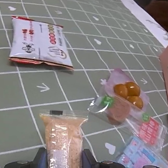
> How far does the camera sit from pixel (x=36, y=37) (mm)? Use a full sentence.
From the lens, pixel (x=36, y=37) is about 264 mm away.
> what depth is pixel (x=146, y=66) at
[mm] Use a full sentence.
The camera sees pixel (x=146, y=66) at a depth of 393 mm.
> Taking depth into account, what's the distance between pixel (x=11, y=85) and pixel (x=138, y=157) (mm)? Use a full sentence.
Pixel (x=138, y=157) lies at a distance from pixel (x=11, y=85) of about 168 mm.
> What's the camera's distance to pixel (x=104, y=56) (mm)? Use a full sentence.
As far as I can tell, pixel (x=104, y=56) is 341 mm from the camera.
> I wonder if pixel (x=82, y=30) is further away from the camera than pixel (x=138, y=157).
yes
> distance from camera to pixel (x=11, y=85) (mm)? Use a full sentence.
Pixel (x=11, y=85) sits 212 mm from the camera.
